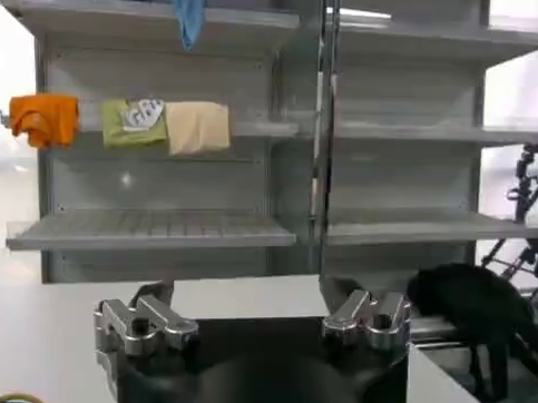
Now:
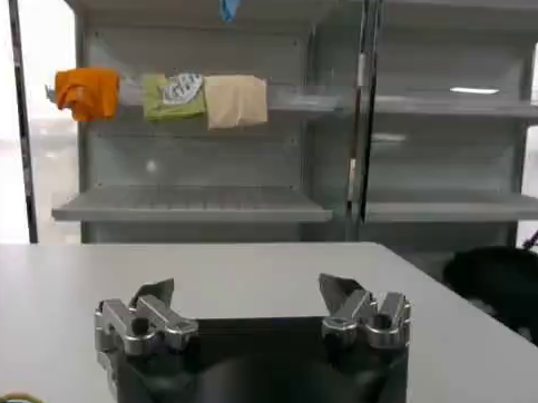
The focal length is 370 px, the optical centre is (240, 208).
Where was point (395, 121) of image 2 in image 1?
[358, 144]
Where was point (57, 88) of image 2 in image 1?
[11, 114]
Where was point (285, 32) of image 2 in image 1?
[249, 57]
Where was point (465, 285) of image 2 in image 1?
[427, 303]
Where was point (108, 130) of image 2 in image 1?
[69, 155]
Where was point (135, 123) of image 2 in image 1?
[95, 148]
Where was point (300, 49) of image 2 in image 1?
[263, 73]
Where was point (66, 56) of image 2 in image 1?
[26, 78]
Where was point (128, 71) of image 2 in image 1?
[90, 94]
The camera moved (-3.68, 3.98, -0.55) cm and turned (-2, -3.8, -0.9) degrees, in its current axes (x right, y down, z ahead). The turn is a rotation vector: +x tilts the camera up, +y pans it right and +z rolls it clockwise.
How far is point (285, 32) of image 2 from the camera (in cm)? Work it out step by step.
Same point in image 1: (249, 57)
Lens distortion: small
With the camera's turn undone = (249, 57) rotated by (2, 3.8, 0.9) degrees = (276, 41)
Shift in x = 276 - 285 = -9 px, too small to triangulate
Depth: about 148.8 cm
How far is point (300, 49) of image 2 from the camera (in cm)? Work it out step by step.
Same point in image 1: (263, 73)
Lens distortion: small
With the camera's turn undone = (263, 73) rotated by (2, 3.8, 0.9) degrees = (291, 58)
Shift in x = 291 - 300 = -9 px, too small to triangulate
Depth: about 150.7 cm
